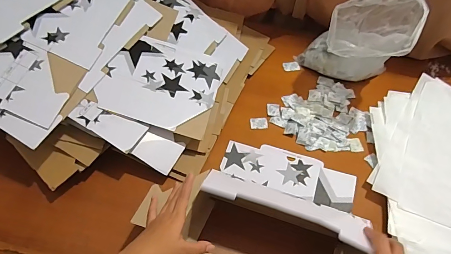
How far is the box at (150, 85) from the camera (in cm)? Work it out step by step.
Endpoints: (111, 64), (215, 99)
Real size ≈ 23.0 cm
Apparent size = sqrt((215 - 111)^2 + (99 - 64)^2) = 110 px
Focal length ≈ 320 px
Depth = focal length * real size / apparent size = 320 * 23.0 / 110 = 66.9 cm
